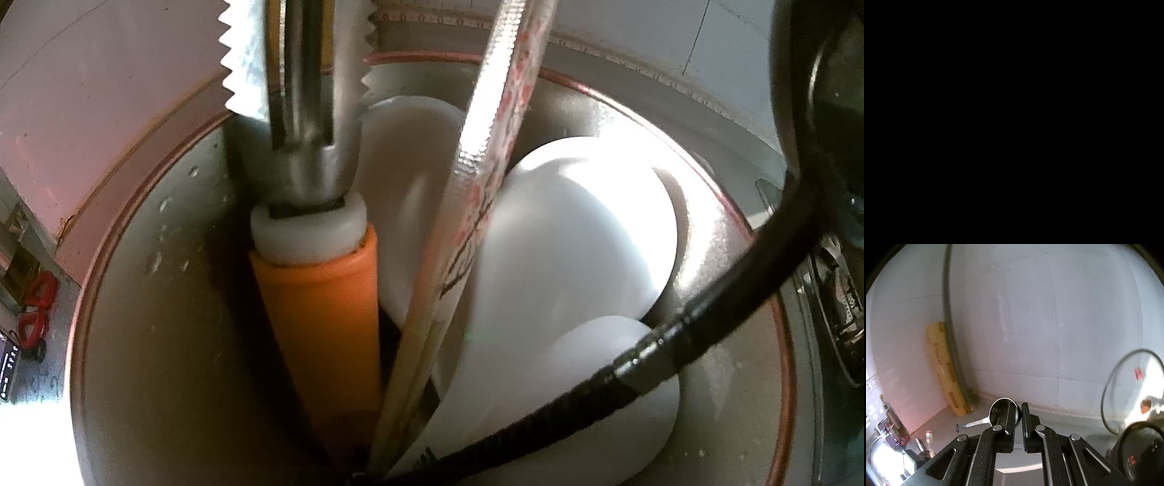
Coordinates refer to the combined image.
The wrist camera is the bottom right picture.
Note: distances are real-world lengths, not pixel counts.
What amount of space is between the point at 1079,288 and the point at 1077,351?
20.6 cm

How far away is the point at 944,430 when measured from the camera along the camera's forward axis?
1.384 ft

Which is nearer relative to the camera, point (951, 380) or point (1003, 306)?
point (1003, 306)

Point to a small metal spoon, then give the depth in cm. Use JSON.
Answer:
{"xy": [996, 411], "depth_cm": 13.8}

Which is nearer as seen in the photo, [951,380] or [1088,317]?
[1088,317]

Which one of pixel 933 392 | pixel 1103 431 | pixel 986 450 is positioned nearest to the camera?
pixel 986 450

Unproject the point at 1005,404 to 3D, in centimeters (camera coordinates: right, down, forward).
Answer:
(-1.5, 3.8, 14.0)

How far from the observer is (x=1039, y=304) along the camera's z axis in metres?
0.318

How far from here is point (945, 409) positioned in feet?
1.635

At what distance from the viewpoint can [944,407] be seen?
50.0cm

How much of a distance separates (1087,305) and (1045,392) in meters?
0.353

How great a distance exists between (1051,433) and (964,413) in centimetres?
56.1

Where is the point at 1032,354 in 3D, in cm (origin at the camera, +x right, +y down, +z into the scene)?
(5.4, -7.0, 40.4)

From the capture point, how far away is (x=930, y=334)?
34.2 centimetres

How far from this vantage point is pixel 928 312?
346 mm

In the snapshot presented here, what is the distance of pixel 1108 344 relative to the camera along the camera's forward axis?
0.268 metres

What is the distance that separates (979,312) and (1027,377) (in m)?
0.345

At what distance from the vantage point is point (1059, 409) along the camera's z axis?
1.450 ft
